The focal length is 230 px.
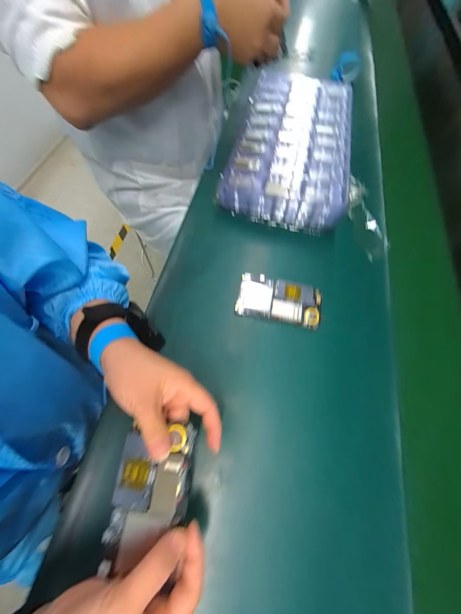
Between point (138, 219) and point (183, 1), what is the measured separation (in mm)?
422

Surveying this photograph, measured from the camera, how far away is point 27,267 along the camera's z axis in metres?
0.192

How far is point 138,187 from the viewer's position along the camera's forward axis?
0.580 meters

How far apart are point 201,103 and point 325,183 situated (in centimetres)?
30.2

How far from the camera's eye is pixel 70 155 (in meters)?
1.407

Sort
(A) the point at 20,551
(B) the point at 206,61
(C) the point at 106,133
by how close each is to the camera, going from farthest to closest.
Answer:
1. (C) the point at 106,133
2. (B) the point at 206,61
3. (A) the point at 20,551

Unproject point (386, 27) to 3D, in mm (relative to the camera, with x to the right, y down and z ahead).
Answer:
(676, -1213, 1005)

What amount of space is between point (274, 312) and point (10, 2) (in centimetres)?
46.9

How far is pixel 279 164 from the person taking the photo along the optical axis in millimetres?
411

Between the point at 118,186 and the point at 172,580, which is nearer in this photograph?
the point at 172,580

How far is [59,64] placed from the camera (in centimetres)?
29.2

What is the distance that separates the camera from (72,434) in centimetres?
27.3

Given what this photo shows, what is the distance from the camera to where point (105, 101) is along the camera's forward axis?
1.165ft

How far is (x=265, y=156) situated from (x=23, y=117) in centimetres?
71.2

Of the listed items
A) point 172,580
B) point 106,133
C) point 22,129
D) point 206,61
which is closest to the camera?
point 172,580

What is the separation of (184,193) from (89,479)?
59.2 cm

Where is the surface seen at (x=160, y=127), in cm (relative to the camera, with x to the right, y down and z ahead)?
(-14.5, -37.5, 48.2)

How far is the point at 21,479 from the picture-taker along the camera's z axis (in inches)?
8.09

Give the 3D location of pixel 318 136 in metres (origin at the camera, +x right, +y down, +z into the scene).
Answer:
(0.170, -0.330, 0.448)

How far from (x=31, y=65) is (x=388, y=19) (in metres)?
1.466

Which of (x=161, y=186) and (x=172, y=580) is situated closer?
(x=172, y=580)

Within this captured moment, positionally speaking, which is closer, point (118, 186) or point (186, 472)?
point (186, 472)

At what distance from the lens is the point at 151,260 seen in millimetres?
1174
